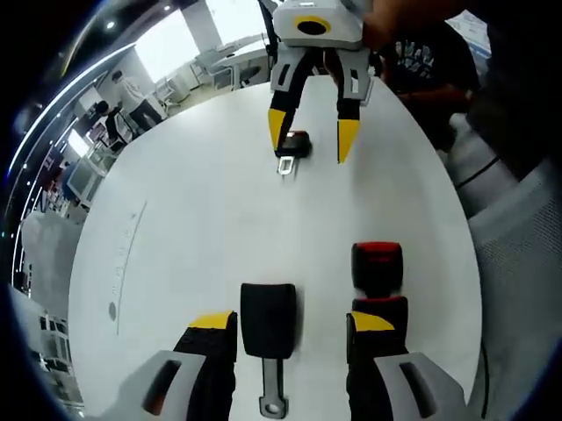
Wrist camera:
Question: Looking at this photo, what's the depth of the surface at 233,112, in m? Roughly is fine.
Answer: The depth is 0.40 metres.

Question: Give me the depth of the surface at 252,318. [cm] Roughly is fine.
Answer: Estimated at 15 centimetres.

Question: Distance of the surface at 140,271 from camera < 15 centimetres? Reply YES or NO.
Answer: NO

